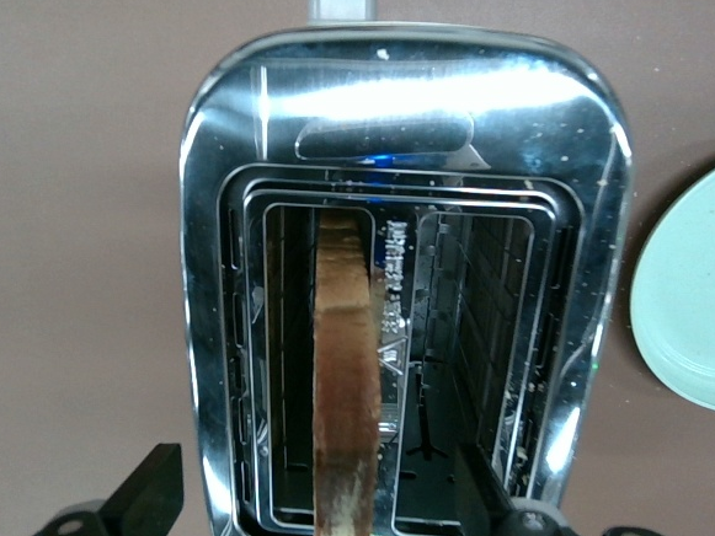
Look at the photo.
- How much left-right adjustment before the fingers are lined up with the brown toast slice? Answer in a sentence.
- It comes to 0.9 cm right.
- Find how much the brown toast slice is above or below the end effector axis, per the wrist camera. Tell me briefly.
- 3.2 cm up in the tool frame.
